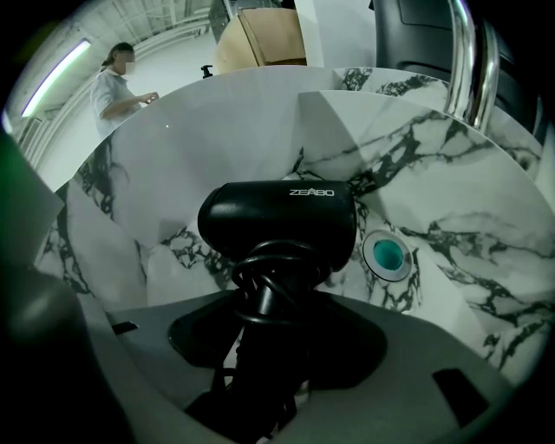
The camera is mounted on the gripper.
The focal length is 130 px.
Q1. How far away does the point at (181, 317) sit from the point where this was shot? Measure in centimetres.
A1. 4.7 centimetres

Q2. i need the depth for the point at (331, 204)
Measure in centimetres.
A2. 8.9 centimetres

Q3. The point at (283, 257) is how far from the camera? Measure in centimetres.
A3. 7.5 centimetres

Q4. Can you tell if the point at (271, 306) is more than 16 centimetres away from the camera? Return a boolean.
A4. false

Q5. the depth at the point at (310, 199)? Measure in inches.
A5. 3.7 inches

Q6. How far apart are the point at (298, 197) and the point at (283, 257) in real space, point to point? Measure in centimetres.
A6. 4.6 centimetres

